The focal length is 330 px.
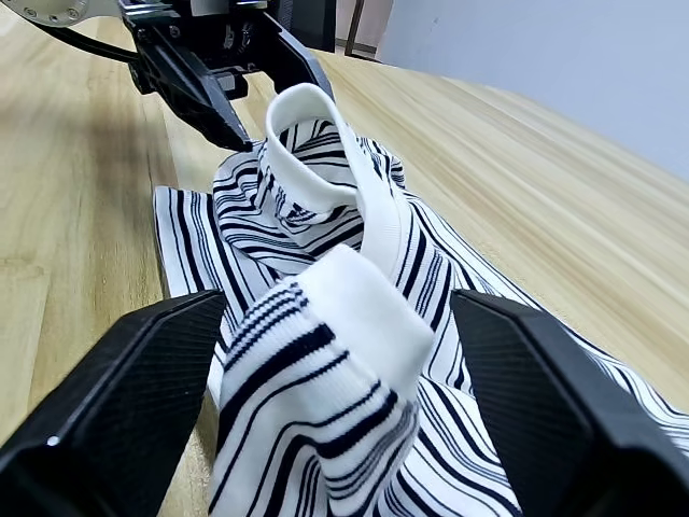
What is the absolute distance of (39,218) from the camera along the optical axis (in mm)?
175

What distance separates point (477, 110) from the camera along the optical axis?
67.6 centimetres

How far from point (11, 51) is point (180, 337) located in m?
0.471

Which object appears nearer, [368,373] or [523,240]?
[368,373]

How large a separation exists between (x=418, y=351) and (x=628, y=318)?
25.0 cm

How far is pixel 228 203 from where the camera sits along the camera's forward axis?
8.16 inches

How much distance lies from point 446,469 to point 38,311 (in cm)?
17.8

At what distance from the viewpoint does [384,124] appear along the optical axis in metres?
0.452

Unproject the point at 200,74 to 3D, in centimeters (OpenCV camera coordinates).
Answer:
(-6.4, -9.2, 14.8)

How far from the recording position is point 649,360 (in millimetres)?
211

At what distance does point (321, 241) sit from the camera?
0.182 metres

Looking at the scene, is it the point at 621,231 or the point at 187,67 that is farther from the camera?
the point at 621,231

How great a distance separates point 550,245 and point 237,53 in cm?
29.2

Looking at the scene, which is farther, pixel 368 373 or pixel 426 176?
pixel 426 176

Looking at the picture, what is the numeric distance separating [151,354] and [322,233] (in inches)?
4.90

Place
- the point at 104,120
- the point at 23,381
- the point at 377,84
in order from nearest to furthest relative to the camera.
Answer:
the point at 23,381, the point at 104,120, the point at 377,84

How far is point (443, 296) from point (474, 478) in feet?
0.305

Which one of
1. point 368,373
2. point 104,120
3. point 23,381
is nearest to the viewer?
point 368,373

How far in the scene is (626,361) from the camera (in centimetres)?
20.4

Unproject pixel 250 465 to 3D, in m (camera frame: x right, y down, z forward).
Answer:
(-0.026, 0.053, 0.092)

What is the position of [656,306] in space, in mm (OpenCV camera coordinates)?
(256, 23, 265)

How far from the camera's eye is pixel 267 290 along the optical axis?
16.9 centimetres

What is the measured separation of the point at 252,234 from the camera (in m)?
0.192
